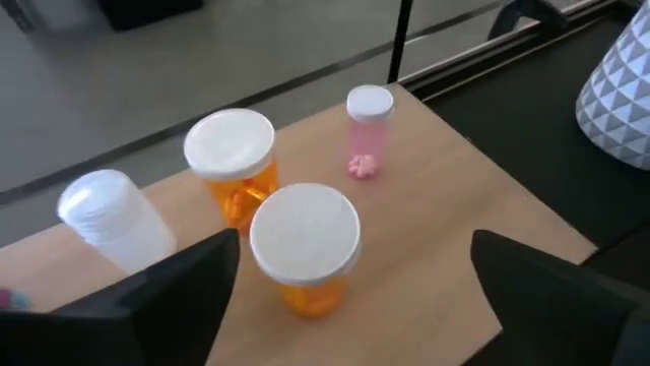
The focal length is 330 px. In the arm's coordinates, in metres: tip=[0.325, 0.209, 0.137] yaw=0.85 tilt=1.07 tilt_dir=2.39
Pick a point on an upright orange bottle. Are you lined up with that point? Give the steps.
Upright orange bottle: pixel (306, 244)
Spot straight below the gripper: (352, 271)
Gap right in the image ~ -0.018 m
Gap up in the image ~ 0.010 m
Image right, in the arm's axes = (cos(yaw), sin(yaw)) = (cos(0.85), sin(0.85)) = (0.660, 0.751)
Image up, in the arm's axes = (-sin(yaw), cos(yaw)) = (-0.751, 0.660)
Move = gap right * image right + gap up * image up = -0.018 * (0.660, 0.751) + 0.010 * (-0.751, 0.660) = (-0.019, -0.007) m
Goal = tip + move = (0.325, 0.209) + (-0.019, -0.007) = (0.306, 0.202) m
Length of the move = sqrt((-0.019)**2 + (-0.007)**2) = 0.02025 m
Lined up (within 0.02 m)? 0.02025 >= 0.02, so no
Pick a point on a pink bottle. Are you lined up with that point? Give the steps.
Pink bottle: pixel (368, 133)
Spot straight below the gripper: (352, 271)
Gap right in the image ~ 0.015 m
Gap up in the image ~ 0.095 m
Image right, in the arm's axes = (cos(yaw), sin(yaw)) = (cos(0.85), sin(0.85)) = (0.660, 0.751)
Image up, in the arm's axes = (-sin(yaw), cos(yaw)) = (-0.751, 0.660)
Move = gap right * image right + gap up * image up = 0.015 * (0.660, 0.751) + 0.095 * (-0.751, 0.660) = (-0.061, 0.074) m
Goal = tip + move = (0.325, 0.209) + (-0.061, 0.074) = (0.264, 0.283) m
Length of the move = sqrt((-0.061)**2 + 0.074**2) = 0.096 m
Lined up (within 0.02 m)? 0.096 >= 0.02, so no
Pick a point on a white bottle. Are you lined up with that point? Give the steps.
White bottle: pixel (107, 215)
Spot straight below the gripper: (352, 271)
Gap right in the image ~ -0.110 m
Gap up in the image ~ 0.030 m
Image right, in the arm's axes = (cos(yaw), sin(yaw)) = (cos(0.85), sin(0.85)) = (0.660, 0.751)
Image up, in the arm's axes = (-sin(yaw), cos(yaw)) = (-0.751, 0.660)
Move = gap right * image right + gap up * image up = -0.110 * (0.660, 0.751) + 0.030 * (-0.751, 0.660) = (-0.095, -0.063) m
Goal = tip + move = (0.325, 0.209) + (-0.095, -0.063) = (0.230, 0.146) m
Length of the move = sqrt((-0.095)**2 + (-0.063)**2) = 0.114 m
Lined up (within 0.02 m)? 0.114 >= 0.02, so no
